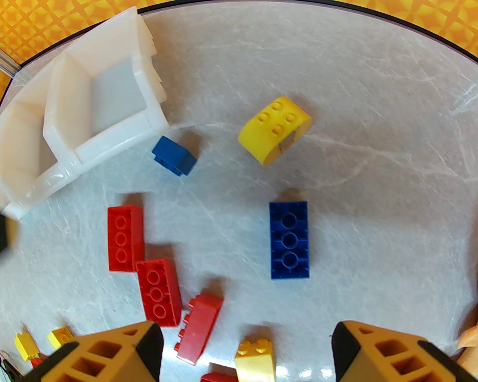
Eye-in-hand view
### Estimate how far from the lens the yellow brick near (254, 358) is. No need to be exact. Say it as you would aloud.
Seven inches.

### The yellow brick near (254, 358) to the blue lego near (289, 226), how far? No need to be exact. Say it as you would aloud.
Five inches.

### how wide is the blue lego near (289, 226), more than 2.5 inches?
No.

